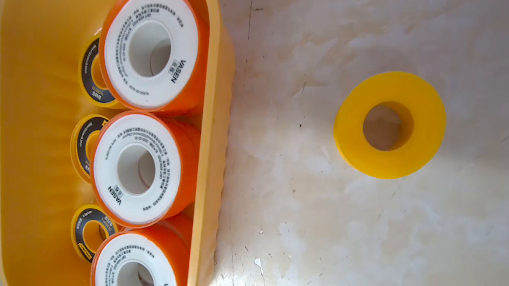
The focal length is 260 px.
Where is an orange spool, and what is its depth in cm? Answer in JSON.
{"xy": [153, 33], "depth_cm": 16.6}
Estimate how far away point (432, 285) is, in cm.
17.7
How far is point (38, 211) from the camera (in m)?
0.21
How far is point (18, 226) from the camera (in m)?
0.20
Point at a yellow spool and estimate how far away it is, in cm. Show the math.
Position in the image: (401, 92)
Opposite edges: (346, 97), (435, 152)
Span in pixels = sqrt((435 - 346)**2 + (152 - 97)**2) = 105 px
True span ~ 5.9 cm
Depth = focal length * true span / span in pixels = 260 * 5.9 / 105 = 14.6 cm
